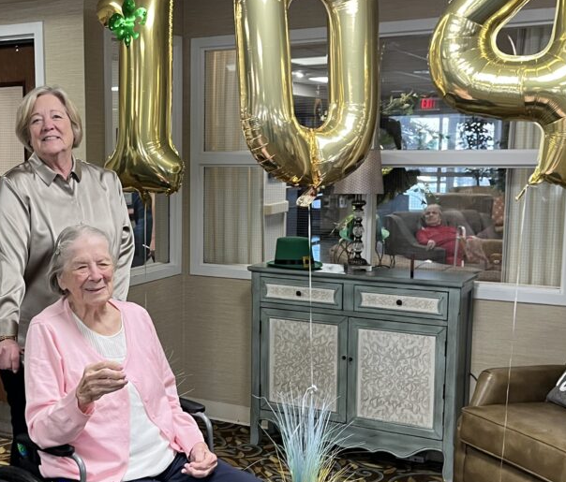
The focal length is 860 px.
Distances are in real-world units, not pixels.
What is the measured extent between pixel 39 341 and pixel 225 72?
2.56 m

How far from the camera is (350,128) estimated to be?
1457 millimetres

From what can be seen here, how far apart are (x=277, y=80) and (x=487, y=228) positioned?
2.69 metres

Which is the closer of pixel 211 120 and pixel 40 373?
pixel 40 373

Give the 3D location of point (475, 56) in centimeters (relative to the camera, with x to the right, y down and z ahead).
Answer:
(30, -28, 135)

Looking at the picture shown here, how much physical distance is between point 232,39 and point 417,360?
181 cm

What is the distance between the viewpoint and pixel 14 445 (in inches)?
95.5

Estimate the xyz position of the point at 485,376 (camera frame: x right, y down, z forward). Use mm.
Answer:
(794, 533, 3373)

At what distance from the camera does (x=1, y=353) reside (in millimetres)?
2363

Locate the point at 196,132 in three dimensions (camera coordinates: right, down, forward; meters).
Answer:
(-0.45, -0.57, 4.49)

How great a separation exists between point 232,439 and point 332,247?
1.07 metres

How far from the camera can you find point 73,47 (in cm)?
373

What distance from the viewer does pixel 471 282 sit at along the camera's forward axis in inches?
150

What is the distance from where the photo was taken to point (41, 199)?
2507 mm

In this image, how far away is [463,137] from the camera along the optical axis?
12.8ft

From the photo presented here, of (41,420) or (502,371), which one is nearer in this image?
(41,420)

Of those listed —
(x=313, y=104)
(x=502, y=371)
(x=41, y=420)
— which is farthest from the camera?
(x=313, y=104)

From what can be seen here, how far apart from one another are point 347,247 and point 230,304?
80 centimetres

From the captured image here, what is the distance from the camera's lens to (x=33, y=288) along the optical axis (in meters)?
2.56

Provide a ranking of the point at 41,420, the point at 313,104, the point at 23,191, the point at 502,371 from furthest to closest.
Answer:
1. the point at 313,104
2. the point at 502,371
3. the point at 23,191
4. the point at 41,420

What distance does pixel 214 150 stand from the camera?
4498 millimetres

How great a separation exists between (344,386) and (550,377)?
2.91 ft
